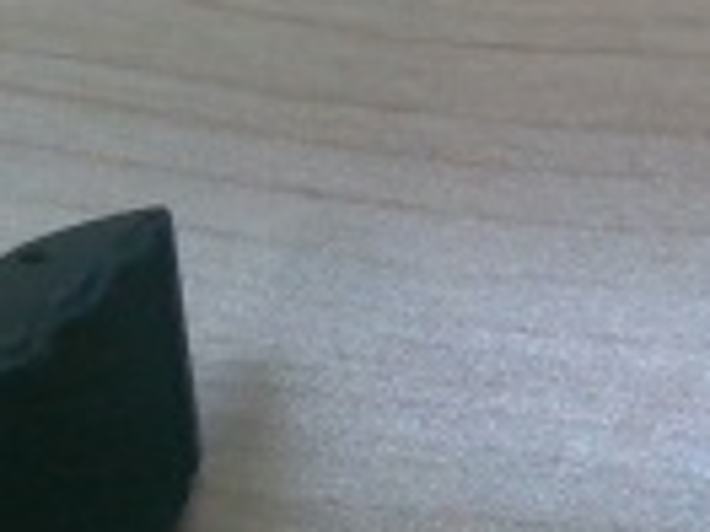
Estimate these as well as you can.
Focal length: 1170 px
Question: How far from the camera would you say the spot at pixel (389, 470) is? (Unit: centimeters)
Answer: 10.4 centimeters

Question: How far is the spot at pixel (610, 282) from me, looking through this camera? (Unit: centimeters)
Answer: 10.6 centimeters

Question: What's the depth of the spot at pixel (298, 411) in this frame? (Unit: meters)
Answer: 0.108 meters

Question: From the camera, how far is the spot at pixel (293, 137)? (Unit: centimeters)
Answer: 11.9 centimeters

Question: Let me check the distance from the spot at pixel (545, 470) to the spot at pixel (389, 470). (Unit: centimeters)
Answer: 1.3 centimeters

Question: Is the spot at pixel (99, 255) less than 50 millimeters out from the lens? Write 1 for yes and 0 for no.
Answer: 0

